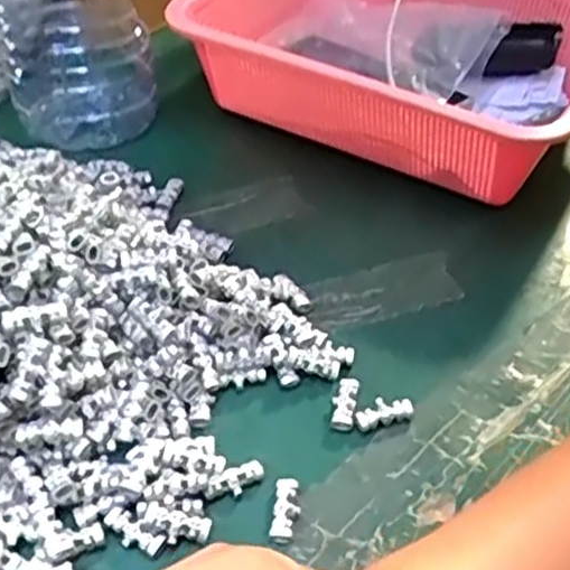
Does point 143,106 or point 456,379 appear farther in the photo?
point 143,106

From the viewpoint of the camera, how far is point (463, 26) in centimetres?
57.5

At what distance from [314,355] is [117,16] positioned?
0.31 meters

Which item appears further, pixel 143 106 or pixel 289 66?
pixel 143 106

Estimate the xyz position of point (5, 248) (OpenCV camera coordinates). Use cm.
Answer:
(-13.9, -1.8, 40.5)

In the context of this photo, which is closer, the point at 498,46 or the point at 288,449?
the point at 288,449

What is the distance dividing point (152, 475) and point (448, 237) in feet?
0.84

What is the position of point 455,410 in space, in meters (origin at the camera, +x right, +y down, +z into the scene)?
(0.090, 0.067, 0.415)

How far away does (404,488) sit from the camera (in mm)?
381

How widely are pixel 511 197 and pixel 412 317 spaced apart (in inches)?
4.68

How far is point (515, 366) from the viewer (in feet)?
1.43

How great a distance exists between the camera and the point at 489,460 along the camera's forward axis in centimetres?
39.2

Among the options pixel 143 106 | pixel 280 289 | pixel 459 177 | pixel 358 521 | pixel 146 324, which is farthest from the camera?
pixel 143 106

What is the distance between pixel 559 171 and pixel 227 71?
245mm

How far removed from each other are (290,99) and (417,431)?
0.26 meters

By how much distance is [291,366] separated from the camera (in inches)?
16.68

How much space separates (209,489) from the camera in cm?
37.4

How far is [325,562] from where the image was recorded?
13.98 inches

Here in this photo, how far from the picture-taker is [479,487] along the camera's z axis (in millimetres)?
382

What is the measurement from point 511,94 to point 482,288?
0.17 metres

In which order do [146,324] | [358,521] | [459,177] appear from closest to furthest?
[358,521], [146,324], [459,177]

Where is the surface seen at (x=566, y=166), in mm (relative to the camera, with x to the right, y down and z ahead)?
(202, -85, 562)

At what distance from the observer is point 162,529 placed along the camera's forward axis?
35.7 cm
